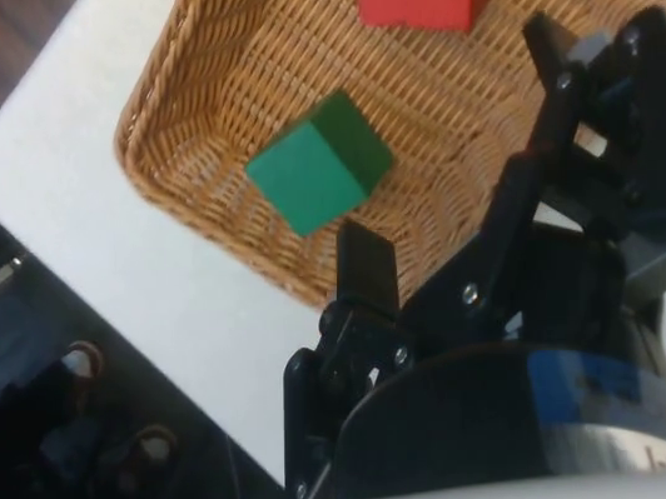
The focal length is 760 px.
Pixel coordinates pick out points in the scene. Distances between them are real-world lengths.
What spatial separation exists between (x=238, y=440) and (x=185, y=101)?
320 mm

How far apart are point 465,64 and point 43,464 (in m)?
1.921

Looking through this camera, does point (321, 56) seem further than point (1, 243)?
No

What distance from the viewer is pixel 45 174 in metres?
0.538

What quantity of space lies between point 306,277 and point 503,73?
0.155 m

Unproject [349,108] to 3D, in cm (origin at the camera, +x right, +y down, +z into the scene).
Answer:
(0.9, -7.5, 40.1)

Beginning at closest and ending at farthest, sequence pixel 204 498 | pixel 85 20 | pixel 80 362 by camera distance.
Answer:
pixel 85 20 < pixel 204 498 < pixel 80 362

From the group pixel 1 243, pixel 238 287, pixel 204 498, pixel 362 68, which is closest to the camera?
pixel 362 68

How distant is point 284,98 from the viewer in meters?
0.424

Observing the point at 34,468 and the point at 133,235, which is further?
the point at 34,468

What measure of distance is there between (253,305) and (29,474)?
1672mm

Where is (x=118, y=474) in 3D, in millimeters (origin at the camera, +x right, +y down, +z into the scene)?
(-551, 579, 1969)

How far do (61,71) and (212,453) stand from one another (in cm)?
96.4

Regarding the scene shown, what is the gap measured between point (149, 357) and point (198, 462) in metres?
0.737

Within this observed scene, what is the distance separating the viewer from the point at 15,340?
6.503 feet

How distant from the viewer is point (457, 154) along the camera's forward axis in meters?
0.408

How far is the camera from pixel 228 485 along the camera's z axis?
1.327 m

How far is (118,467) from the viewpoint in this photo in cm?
197.7

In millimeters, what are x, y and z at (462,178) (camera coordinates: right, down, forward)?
(67, -37, 396)

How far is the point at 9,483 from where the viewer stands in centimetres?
186.7

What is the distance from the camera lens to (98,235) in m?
0.555

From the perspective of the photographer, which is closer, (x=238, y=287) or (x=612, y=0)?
(x=612, y=0)

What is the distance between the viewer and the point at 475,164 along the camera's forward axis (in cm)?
38.8
